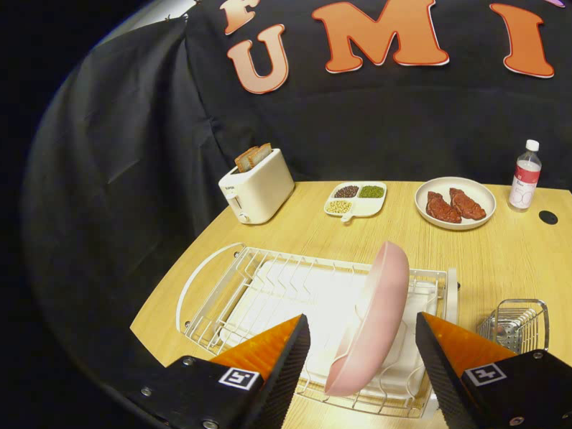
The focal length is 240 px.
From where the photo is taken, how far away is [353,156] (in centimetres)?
73.7

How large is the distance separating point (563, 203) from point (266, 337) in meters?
0.713

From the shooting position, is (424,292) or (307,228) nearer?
(424,292)

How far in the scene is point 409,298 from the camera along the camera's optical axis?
0.302 m

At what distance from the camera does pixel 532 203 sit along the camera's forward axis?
0.328 metres

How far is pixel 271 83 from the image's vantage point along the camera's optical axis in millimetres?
723

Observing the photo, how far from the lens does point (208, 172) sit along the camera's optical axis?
3.472 ft

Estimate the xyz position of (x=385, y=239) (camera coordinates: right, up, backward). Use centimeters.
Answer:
(20.1, -5.9, -44.6)

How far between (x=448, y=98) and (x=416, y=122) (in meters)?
0.128

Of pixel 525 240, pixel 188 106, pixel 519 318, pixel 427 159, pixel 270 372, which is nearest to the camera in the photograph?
pixel 270 372

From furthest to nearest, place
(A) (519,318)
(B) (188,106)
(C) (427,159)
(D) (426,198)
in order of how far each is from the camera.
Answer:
(B) (188,106), (C) (427,159), (D) (426,198), (A) (519,318)

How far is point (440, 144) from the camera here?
53.8cm

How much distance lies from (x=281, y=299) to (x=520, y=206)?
1.843 ft

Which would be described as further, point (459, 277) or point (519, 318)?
point (459, 277)

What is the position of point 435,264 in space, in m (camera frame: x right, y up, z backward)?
(0.259, -0.103, -0.347)

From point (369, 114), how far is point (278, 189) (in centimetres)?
36.9

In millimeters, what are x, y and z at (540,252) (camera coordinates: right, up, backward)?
(461, -82, -237)

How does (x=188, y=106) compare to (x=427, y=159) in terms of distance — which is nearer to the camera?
(x=427, y=159)

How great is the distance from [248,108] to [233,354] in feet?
3.114

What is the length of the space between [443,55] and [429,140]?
30.1 cm

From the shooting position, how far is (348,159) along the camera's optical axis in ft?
2.468

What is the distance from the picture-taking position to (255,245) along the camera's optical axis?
23.42 inches

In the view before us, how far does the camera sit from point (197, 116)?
3.123 ft
